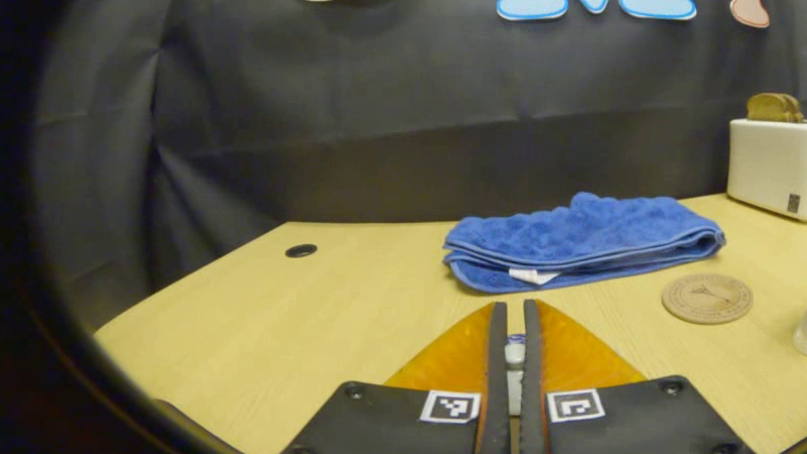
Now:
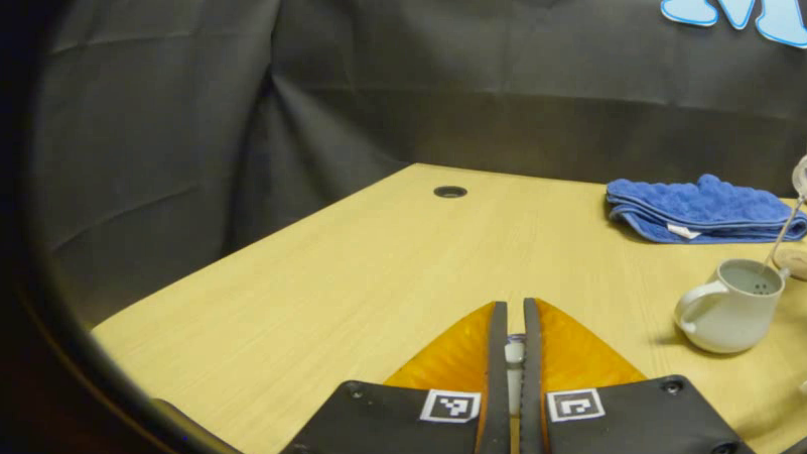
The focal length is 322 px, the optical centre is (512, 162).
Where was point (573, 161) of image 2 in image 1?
[429, 200]
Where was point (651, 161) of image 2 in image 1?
[516, 186]
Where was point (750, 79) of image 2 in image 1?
[622, 69]
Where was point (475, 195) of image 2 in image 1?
[323, 252]
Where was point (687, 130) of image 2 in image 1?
[551, 144]
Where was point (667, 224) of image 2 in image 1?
[509, 269]
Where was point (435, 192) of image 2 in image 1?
[287, 252]
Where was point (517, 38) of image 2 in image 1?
[344, 76]
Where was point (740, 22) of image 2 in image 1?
[597, 5]
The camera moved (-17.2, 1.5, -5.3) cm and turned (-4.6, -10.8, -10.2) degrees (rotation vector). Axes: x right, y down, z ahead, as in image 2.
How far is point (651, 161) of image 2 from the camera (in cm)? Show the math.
In image 1: (516, 186)
Lens distortion: too large to triangulate
Depth by eye ≈ 61.0 cm
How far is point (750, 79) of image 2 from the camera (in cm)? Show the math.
In image 1: (622, 69)
Lens distortion: too large to triangulate
Depth by eye ≈ 51.8 cm
